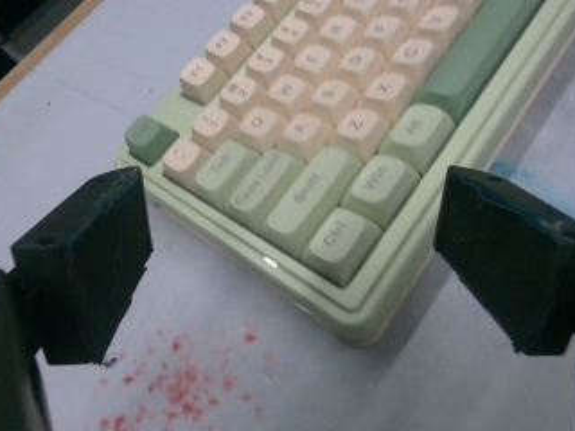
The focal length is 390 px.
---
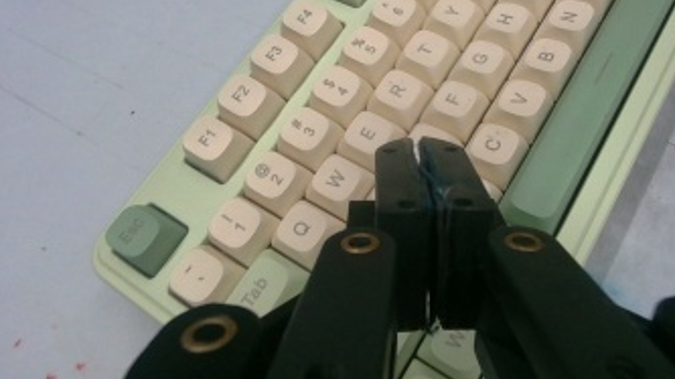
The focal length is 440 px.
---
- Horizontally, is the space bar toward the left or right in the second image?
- Right
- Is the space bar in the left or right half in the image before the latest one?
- Right
